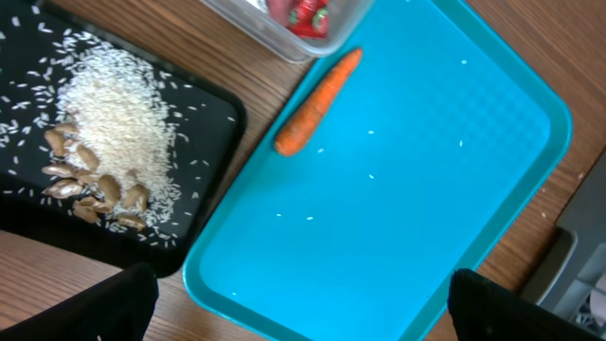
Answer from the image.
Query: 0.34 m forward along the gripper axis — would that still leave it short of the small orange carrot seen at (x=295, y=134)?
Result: No
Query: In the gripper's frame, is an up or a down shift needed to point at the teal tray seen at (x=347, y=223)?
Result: Down
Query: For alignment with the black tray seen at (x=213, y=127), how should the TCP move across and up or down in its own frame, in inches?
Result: 3.5 in to the left; 0.9 in down
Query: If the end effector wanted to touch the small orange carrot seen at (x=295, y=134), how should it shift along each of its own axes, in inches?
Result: 0.3 in to the left; 0.9 in down; 8.1 in forward
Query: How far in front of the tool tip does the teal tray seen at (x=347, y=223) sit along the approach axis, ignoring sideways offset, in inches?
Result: 8.5 in
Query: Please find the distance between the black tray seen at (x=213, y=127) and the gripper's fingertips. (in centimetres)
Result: 23.7 cm
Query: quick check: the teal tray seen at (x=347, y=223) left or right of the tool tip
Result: Right
